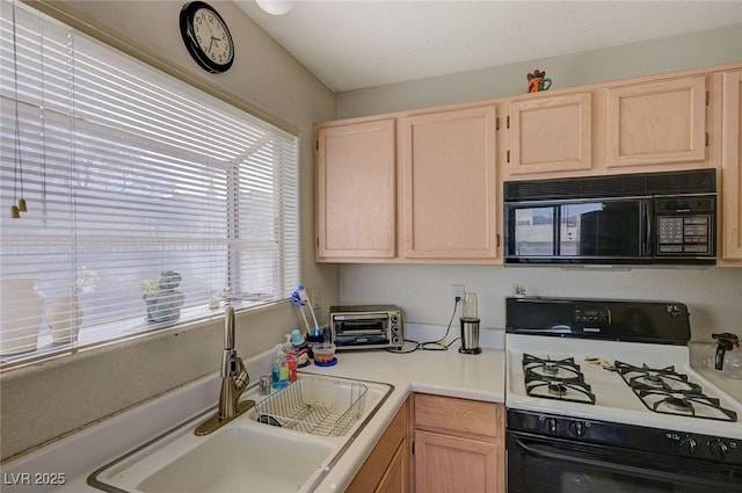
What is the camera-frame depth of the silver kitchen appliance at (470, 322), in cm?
188.8
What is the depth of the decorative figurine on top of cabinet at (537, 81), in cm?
170.2
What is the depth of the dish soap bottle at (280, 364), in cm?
146.0
